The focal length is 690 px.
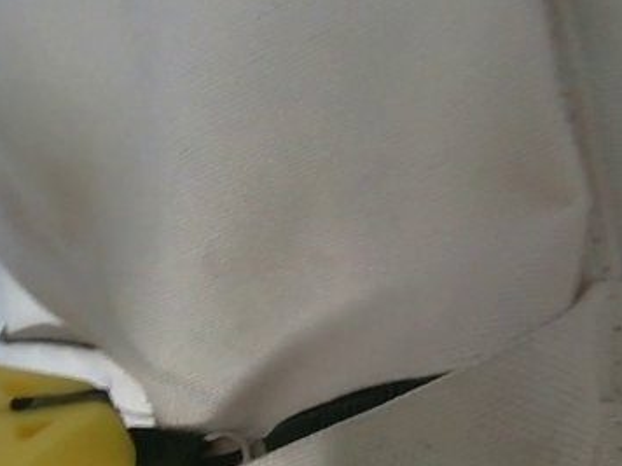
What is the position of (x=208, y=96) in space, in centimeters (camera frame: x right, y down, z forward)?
(-1.6, -2.2, 11.7)

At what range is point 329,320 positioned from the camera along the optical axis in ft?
0.37

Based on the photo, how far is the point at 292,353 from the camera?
11.9 cm

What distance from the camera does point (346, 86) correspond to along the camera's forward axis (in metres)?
0.10

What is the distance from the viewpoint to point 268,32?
10.9 centimetres

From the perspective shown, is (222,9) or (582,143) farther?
(222,9)

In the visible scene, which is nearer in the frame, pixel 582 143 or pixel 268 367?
pixel 582 143

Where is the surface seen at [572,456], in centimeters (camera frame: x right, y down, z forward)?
(3.6, 3.1, 8.8)

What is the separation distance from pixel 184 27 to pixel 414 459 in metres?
0.08

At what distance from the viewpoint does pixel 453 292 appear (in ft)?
0.33

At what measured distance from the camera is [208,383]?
5.17 inches

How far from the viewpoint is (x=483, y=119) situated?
95 mm

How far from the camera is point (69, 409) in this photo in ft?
0.39

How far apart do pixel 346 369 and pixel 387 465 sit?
0.02 metres

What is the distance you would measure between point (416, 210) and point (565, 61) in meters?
0.03

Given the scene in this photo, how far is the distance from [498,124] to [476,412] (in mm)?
40

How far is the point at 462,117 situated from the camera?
0.315ft

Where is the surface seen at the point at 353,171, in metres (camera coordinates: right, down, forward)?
(0.007, -0.009, 0.106)
